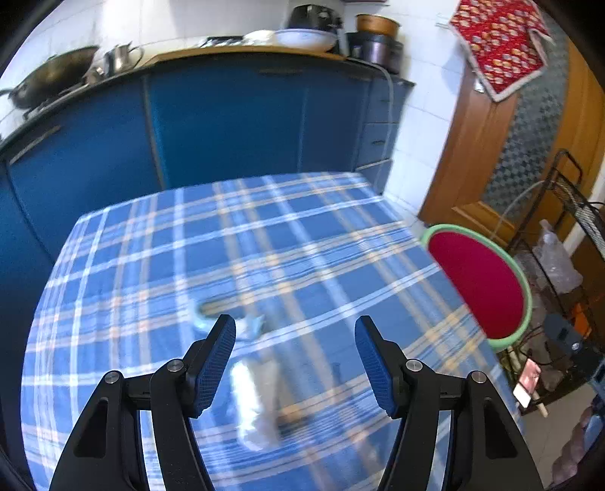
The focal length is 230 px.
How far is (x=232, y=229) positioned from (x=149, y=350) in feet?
0.59

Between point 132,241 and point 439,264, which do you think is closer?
point 132,241

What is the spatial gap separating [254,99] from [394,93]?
2.627 feet

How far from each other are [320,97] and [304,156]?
23.1 centimetres

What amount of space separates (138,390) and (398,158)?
149.7 cm

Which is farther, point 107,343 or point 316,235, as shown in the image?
point 316,235

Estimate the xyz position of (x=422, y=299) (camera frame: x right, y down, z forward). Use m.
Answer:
(0.139, 0.046, 0.229)

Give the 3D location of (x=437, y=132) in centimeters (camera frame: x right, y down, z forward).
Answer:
(75.9, -67.8, 95.7)

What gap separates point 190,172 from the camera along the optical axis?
1.775ft

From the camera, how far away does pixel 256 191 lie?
13.99 inches

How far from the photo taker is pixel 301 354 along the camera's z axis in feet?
0.61

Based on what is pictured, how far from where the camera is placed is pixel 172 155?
47.4 centimetres

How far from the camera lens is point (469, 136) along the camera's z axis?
2.584ft

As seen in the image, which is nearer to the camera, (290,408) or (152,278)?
(290,408)

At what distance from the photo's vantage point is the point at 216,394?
15.6cm

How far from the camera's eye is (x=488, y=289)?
364 mm

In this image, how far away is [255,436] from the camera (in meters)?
0.11

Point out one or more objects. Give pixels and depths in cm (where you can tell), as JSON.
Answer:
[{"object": "blue checked tablecloth", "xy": [151, 264], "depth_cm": 24.3}, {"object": "wooden door", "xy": [529, 125]}, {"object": "blurred white crumpled wrapper", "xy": [257, 400], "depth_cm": 13.3}, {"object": "small pale blue scrap", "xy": [251, 328], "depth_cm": 19.9}, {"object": "wok", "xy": [49, 83]}]
